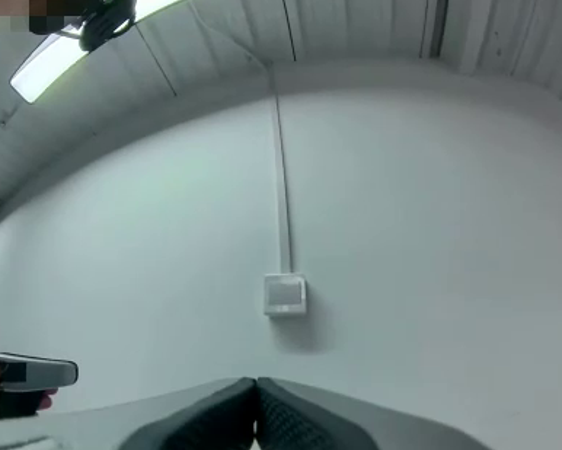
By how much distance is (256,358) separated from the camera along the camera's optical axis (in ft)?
1.318

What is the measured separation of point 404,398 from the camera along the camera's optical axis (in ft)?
1.058

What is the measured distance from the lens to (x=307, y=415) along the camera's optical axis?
0.202 ft

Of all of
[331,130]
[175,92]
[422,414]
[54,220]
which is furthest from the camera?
[175,92]

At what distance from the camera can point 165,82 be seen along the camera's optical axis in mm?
1151

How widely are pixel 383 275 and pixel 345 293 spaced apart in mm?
97

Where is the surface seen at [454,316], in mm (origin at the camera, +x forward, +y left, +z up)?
(393, -388, -181)

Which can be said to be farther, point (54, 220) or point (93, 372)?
point (54, 220)

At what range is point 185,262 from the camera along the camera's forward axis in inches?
21.86

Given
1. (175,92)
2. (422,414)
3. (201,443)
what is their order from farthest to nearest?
(175,92)
(422,414)
(201,443)

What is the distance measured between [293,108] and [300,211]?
0.518m

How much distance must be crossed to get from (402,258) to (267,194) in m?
0.392

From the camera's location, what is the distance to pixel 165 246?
59.6 cm

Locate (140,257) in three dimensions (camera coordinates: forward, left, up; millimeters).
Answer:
(593, 433, -86)

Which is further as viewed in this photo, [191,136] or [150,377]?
[191,136]

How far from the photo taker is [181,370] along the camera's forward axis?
401 millimetres

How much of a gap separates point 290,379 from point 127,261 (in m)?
0.595

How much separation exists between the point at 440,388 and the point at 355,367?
0.621 ft

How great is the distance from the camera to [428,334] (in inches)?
15.11

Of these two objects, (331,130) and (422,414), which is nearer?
(422,414)

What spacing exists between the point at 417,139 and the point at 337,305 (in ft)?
2.064

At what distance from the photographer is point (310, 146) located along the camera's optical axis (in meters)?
0.723

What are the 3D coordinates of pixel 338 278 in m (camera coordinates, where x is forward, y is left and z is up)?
(0.476, -0.130, -0.117)
